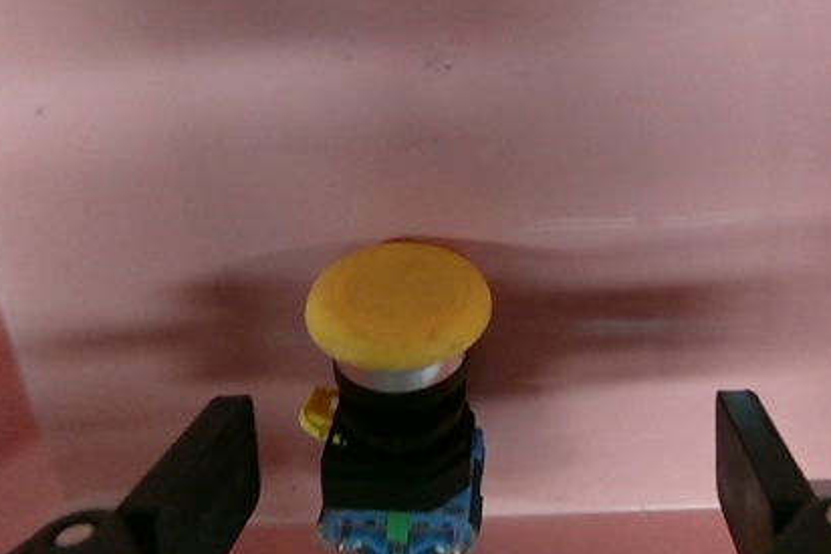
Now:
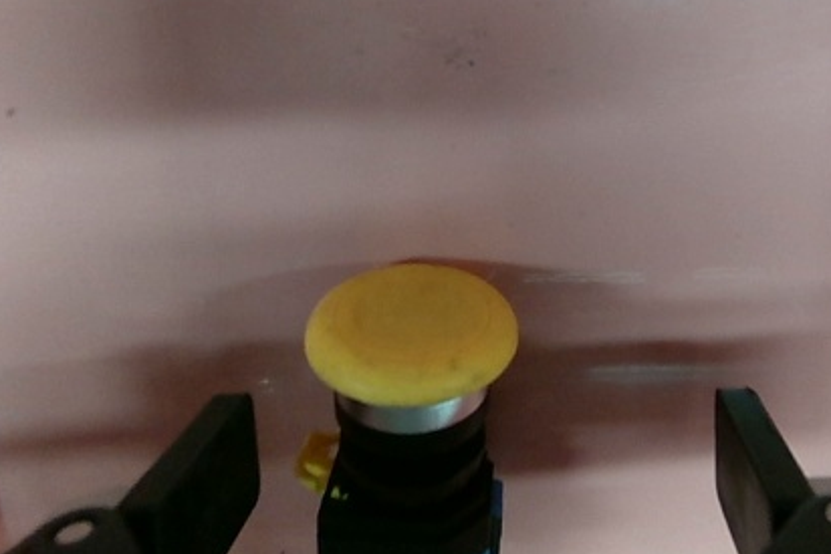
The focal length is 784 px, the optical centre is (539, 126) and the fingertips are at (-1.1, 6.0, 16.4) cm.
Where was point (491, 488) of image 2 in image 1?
[471, 434]
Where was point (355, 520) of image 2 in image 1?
[353, 464]
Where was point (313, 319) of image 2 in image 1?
[312, 294]
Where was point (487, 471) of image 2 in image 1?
[468, 420]
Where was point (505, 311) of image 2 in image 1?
[480, 285]
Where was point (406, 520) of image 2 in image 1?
[395, 463]
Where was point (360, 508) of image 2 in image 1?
[357, 453]
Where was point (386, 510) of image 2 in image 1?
[379, 455]
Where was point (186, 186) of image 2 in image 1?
[195, 133]
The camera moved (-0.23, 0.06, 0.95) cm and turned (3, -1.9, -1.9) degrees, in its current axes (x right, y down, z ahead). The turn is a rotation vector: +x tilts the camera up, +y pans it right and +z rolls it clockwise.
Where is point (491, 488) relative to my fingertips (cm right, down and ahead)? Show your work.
Same point in image 1: (471, 434)
Lens distortion: small, but there's too little parallax to triangulate reliably
Estimated depth ~ 15.6 cm
Right of the camera = (x - centre x) * depth / focal length = (491 - 539) * 15.6 / 784 = -1.0 cm
Down from the camera = (y - centre y) * depth / focal length = (488 - 126) * 15.6 / 784 = 7.2 cm
From the fingertips = (right, down, depth) - fingertips = (-1.0, 7.2, 15.6) - (-1.1, 6.0, 16.4) = (0.1, 1.2, -0.8) cm
Between the fingers? maybe
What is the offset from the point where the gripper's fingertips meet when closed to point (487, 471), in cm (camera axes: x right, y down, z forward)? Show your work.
Same point in image 1: (468, 420)
Lens distortion: small
Without the rotation = (468, 420) rotated by (-3, 1.9, 1.9) degrees = (482, 465)
Shift in y = 465 - 471 = -6 px, too small to triangulate
Estimated depth ~ 15.6 cm
Right of the camera = (x - centre x) * depth / focal length = (487 - 539) * 15.6 / 784 = -1.0 cm
Down from the camera = (y - centre y) * depth / focal length = (471 - 126) * 15.6 / 784 = 6.9 cm
From the fingertips = (right, down, depth) - fingertips = (-1.0, 6.9, 15.6) - (-1.1, 6.0, 16.4) = (0.1, 0.9, -0.8) cm
Between the fingers? yes
